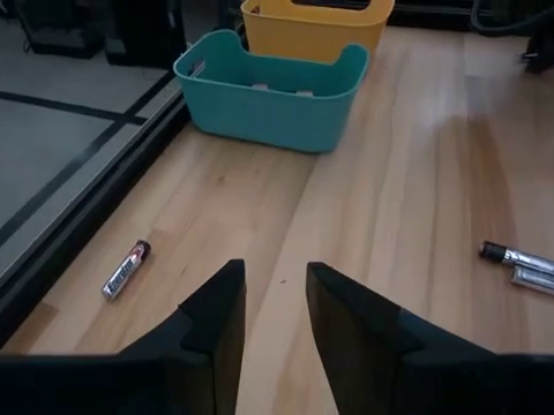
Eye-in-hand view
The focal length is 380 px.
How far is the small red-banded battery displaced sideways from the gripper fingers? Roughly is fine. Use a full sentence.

Measured sideways from the fingers, the position of the small red-banded battery is 3 in to the left.

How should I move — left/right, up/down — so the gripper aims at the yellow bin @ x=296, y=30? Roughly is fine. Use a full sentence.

The horizontal and vertical correction to target the yellow bin @ x=296, y=30 is 2 in to the right and 4 in up.

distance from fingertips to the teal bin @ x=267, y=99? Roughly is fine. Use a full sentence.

From the fingertips, the distance to the teal bin @ x=267, y=99 comes to 8 in.

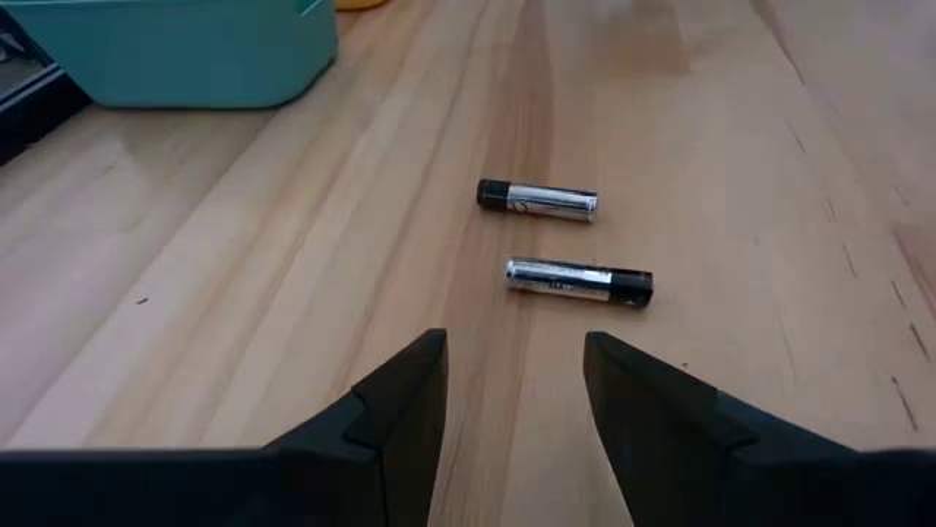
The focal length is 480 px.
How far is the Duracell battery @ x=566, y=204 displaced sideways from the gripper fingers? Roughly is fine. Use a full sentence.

Measured sideways from the fingers, the position of the Duracell battery @ x=566, y=204 is 1 in to the right.

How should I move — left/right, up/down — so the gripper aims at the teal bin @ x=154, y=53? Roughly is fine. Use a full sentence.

The horizontal and vertical correction to target the teal bin is 7 in to the left and 3 in up.

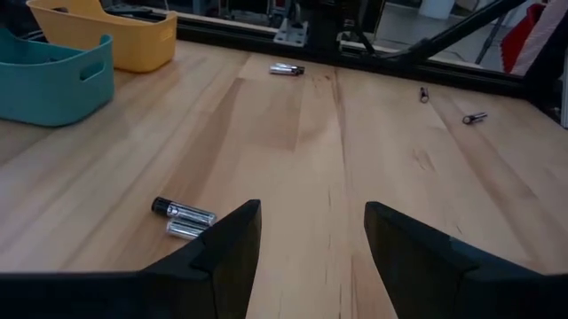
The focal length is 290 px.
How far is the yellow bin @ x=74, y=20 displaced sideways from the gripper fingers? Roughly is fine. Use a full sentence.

Measured sideways from the fingers, the position of the yellow bin @ x=74, y=20 is 10 in to the left.

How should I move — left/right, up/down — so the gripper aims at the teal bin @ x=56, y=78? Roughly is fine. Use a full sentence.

The horizontal and vertical correction to target the teal bin @ x=56, y=78 is 7 in to the left and 2 in up.

